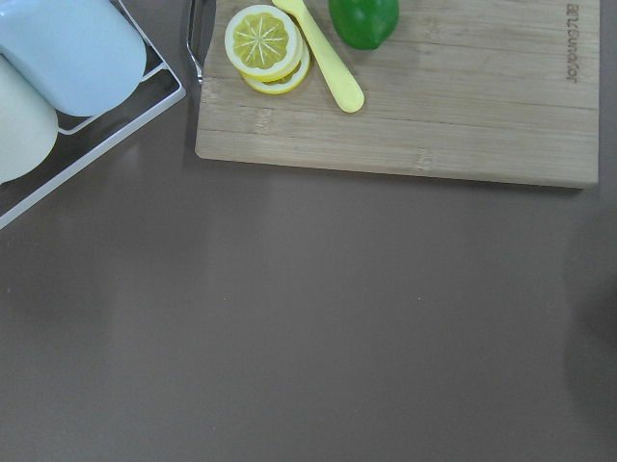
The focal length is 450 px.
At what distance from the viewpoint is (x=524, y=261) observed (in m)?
0.373

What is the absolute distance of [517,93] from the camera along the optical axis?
1.216 feet

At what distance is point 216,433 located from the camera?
355 millimetres

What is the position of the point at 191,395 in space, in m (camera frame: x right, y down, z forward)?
(-0.094, 0.129, 0.357)

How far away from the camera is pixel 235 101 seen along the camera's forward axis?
1.202 ft

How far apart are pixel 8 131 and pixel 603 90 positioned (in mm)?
454

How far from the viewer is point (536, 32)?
0.376 meters

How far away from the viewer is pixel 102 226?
368mm

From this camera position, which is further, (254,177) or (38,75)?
(254,177)

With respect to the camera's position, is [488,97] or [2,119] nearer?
[2,119]

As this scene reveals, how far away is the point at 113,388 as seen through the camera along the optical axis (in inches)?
14.04

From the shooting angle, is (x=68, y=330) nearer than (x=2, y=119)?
No

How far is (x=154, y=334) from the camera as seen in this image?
36.1 cm

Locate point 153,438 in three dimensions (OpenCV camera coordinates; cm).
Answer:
(-12.2, 16.2, 35.3)

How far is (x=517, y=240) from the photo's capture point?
0.374 metres

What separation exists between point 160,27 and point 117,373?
0.959 ft

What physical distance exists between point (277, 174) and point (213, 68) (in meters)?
0.101

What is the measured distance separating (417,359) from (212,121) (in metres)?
0.255

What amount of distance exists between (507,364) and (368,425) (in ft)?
0.405

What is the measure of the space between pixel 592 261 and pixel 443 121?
0.171 m

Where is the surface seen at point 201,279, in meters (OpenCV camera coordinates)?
(-0.088, 0.038, 0.366)
